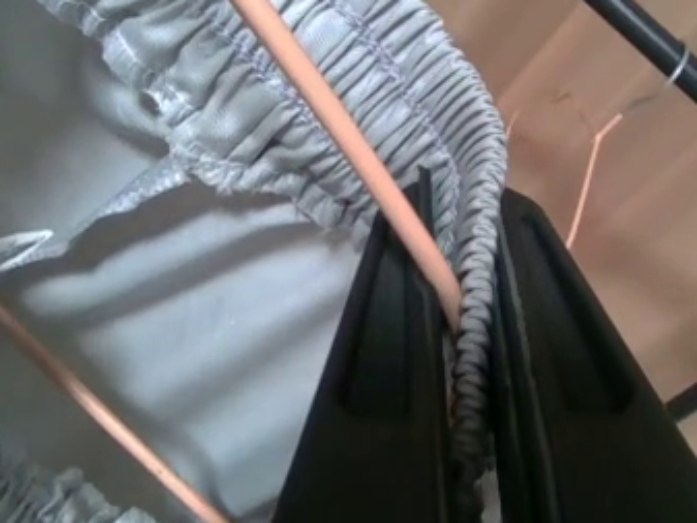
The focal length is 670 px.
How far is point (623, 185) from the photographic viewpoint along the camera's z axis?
0.74 m

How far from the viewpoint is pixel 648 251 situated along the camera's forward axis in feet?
2.52

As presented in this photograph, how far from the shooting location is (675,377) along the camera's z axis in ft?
2.74

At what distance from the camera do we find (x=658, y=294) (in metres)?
0.79

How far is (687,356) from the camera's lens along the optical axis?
0.81 meters

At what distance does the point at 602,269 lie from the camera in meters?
0.81

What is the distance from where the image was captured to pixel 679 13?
2.075ft
